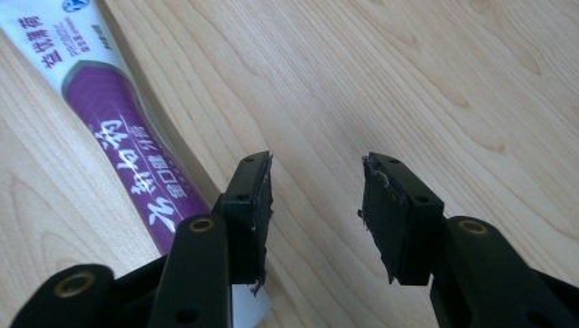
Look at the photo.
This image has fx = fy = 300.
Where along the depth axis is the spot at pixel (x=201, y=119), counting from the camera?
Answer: 0.158 m
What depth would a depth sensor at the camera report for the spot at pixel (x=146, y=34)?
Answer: 0.164 m
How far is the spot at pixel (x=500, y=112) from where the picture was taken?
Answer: 0.181 m
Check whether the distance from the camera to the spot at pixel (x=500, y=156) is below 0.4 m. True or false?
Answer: true
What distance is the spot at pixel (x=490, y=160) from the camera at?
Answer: 0.174 m
